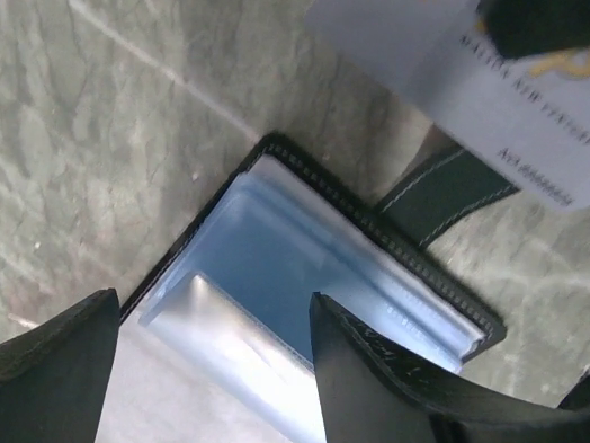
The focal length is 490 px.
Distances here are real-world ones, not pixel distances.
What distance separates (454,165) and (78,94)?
12.0 centimetres

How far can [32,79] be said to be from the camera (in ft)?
0.51

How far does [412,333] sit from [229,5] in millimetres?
116

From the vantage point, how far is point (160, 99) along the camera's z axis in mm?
153

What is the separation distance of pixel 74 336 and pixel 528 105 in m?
0.11

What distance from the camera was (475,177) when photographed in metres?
0.15

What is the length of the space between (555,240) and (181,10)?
131 mm

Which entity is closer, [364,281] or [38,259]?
[364,281]

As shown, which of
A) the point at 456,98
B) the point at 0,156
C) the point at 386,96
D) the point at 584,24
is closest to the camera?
the point at 584,24

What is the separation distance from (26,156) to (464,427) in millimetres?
168

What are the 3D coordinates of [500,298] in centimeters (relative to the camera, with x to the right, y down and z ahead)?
(6.7, 2.5, 16.8)

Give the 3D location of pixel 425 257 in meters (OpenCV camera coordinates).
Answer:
(0.041, 0.012, 0.162)

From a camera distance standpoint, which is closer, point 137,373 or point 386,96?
point 386,96

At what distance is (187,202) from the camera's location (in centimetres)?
16.7

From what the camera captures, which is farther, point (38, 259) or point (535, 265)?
point (38, 259)

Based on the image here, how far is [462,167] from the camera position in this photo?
150 mm

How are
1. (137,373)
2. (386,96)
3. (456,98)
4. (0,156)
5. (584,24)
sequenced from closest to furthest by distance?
1. (584,24)
2. (456,98)
3. (386,96)
4. (0,156)
5. (137,373)

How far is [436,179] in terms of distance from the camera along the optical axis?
15.2cm

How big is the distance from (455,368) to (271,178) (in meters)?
0.09

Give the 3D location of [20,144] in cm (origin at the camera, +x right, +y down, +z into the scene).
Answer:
(-9.9, -2.8, 16.5)

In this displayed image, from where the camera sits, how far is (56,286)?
0.19 m

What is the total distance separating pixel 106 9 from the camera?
143 millimetres

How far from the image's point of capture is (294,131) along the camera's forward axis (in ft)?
0.50
